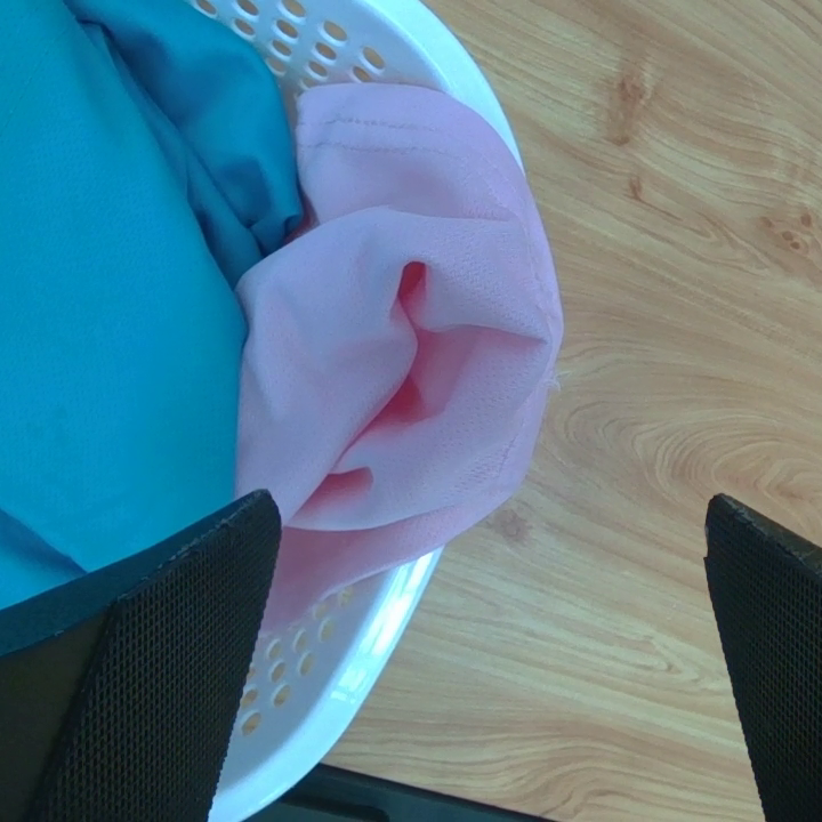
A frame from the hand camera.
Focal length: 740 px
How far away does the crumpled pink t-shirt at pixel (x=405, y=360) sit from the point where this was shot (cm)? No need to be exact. 18
